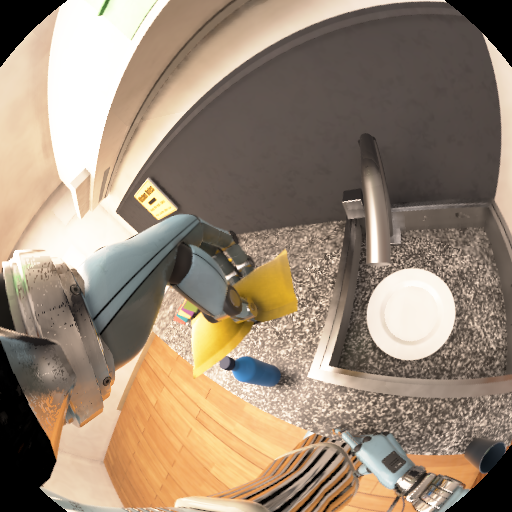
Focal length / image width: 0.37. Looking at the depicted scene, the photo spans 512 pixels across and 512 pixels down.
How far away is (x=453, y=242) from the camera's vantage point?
373 mm

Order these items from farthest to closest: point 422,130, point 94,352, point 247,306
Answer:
1. point 422,130
2. point 247,306
3. point 94,352

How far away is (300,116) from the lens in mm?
452

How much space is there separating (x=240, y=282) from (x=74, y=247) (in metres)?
2.86

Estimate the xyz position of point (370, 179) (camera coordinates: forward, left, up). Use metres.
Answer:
(0.233, -0.169, 0.113)

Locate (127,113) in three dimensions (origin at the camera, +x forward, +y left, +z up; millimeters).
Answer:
(515, 539, 598)

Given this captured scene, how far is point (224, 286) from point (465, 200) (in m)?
0.73

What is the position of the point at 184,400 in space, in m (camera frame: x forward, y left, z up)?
(1.550, 0.769, -1.554)

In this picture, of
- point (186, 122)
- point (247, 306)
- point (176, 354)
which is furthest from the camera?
point (176, 354)

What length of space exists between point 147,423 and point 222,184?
2.87 meters

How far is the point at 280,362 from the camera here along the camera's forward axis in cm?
51.0

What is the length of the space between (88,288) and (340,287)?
0.50m

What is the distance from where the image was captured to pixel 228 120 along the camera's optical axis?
21.40 inches

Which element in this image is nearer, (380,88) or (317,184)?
(380,88)

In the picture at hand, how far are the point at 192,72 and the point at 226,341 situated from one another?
861mm

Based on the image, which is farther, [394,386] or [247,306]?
[394,386]

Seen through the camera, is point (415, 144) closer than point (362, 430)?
No

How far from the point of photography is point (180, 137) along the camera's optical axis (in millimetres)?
666

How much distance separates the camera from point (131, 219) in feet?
5.52

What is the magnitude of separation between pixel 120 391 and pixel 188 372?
1.64 m

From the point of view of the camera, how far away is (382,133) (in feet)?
1.25

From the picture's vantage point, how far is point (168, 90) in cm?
54.7

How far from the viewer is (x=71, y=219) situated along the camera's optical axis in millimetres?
1696
